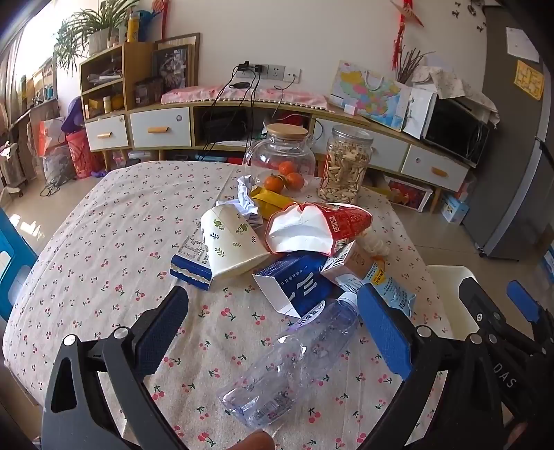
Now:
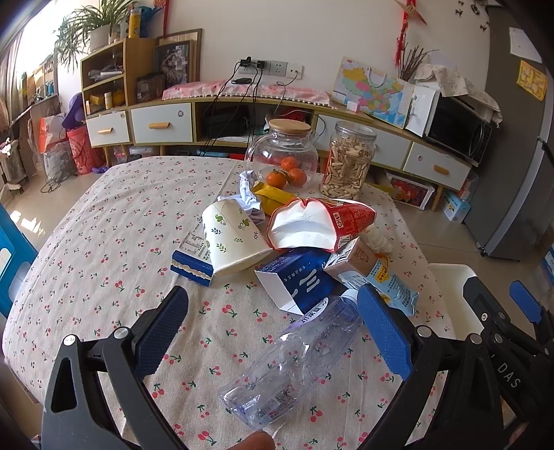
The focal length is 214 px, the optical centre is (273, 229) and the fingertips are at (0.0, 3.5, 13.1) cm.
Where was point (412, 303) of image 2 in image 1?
[409, 305]
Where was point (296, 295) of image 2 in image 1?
[293, 298]
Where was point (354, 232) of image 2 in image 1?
[351, 236]
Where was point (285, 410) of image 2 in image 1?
[284, 411]
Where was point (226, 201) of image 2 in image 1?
[224, 206]
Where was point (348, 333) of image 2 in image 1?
[346, 335]
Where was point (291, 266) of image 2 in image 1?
[288, 269]
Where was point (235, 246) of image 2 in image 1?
[233, 250]
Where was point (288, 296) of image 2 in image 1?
[286, 300]
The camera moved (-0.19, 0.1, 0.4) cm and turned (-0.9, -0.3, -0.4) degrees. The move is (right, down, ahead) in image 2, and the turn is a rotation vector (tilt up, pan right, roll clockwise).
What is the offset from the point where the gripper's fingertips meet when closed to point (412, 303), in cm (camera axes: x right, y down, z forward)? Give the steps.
Match in image 1: (409, 305)
Lens distortion: too large to triangulate
Depth ≈ 19.8 cm
Right of the camera ≈ 16.1 cm
Down from the camera ≈ 8.6 cm
Offset = (right, down, depth) − fingertips = (16.1, 8.6, 19.8) − (0.0, 3.5, 13.1) = (16.1, 5.1, 6.7) cm
Between the fingers? no
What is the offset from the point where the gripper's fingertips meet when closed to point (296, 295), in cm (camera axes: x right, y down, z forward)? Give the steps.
Match in image 1: (293, 298)
Lens distortion: small
With the camera's turn undone = (293, 298) rotated by (0.9, 0.3, 0.4) degrees = (294, 294)
Shift in x = 294 − 296 = -2 px, too small to triangulate
Depth ≈ 21.3 cm
Right of the camera ≈ 2.4 cm
Down from the camera ≈ 6.8 cm
Offset = (right, down, depth) − fingertips = (2.4, 6.8, 21.3) − (0.0, 3.5, 13.1) = (2.4, 3.3, 8.2) cm
Between the fingers? no
